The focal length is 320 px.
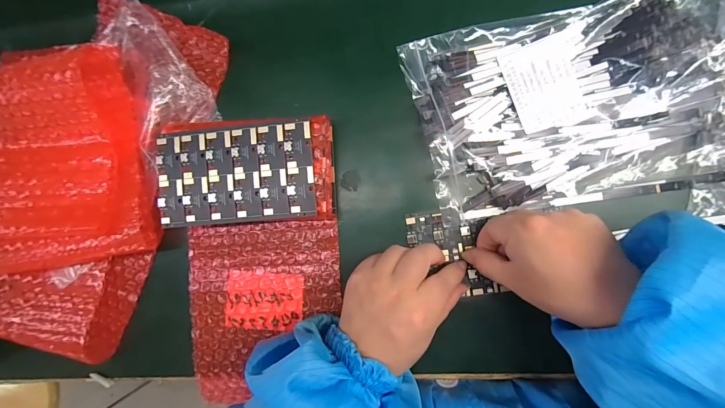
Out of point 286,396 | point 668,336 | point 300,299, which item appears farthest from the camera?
point 300,299

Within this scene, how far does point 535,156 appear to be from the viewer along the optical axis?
0.845ft

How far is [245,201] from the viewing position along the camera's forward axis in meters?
0.26

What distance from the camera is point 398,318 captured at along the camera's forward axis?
22.3 cm

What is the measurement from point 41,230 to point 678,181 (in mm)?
508

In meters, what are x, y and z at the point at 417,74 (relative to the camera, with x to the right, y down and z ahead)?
(0.046, -0.107, 0.265)

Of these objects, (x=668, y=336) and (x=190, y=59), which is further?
(x=190, y=59)

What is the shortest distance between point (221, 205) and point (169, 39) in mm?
175

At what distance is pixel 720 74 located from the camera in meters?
0.23

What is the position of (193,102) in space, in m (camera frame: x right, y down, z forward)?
(-0.157, -0.095, 0.299)

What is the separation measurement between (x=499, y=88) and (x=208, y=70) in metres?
0.26

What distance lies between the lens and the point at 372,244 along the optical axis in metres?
0.28

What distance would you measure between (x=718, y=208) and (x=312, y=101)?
334mm

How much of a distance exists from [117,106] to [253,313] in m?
0.22

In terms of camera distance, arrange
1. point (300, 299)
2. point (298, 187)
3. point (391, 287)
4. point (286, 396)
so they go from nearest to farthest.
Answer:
point (286, 396) → point (391, 287) → point (298, 187) → point (300, 299)

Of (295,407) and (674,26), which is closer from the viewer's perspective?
(295,407)

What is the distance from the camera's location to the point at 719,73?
227mm

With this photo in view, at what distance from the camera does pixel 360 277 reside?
0.25 meters

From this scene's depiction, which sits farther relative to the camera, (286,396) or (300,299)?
(300,299)

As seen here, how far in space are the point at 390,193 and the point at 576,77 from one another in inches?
6.87

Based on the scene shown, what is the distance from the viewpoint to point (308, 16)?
0.959 feet

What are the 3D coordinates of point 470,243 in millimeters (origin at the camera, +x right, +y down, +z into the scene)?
(91, 33, 271)

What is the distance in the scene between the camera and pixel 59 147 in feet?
0.93
